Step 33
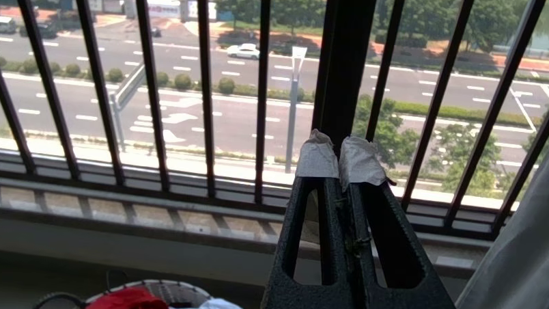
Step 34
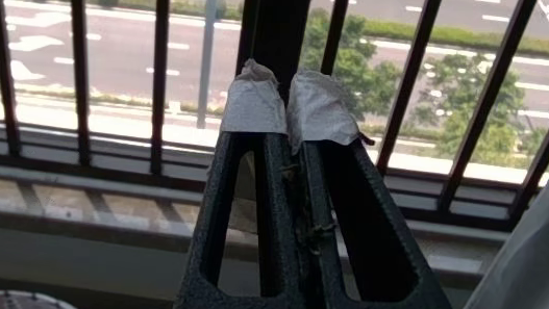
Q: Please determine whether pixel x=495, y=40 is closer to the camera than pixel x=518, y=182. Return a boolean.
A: true
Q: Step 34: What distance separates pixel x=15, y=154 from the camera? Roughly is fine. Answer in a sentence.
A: Looking through the camera, pixel x=15, y=154 is about 119 cm away.
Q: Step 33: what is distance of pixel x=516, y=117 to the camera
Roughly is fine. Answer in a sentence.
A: The range from the camera to pixel x=516, y=117 is 93 cm.
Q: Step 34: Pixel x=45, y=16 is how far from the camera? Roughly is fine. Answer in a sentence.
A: The photo places pixel x=45, y=16 at a depth of 105 cm.
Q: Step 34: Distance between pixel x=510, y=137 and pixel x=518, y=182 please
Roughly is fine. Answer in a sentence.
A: The segment joining pixel x=510, y=137 and pixel x=518, y=182 has a length of 10 cm.
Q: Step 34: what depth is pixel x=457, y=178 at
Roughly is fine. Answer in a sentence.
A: Pixel x=457, y=178 sits 116 cm from the camera.
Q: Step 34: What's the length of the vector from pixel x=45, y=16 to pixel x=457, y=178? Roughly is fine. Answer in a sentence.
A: A string stretched from pixel x=45, y=16 to pixel x=457, y=178 would measure 72 cm.
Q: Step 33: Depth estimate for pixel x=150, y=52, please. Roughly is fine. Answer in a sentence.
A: Pixel x=150, y=52 is at a depth of 103 cm.
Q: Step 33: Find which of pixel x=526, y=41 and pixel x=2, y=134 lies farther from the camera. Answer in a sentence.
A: Between pixel x=526, y=41 and pixel x=2, y=134, the greater distance from the camera belongs to pixel x=2, y=134.
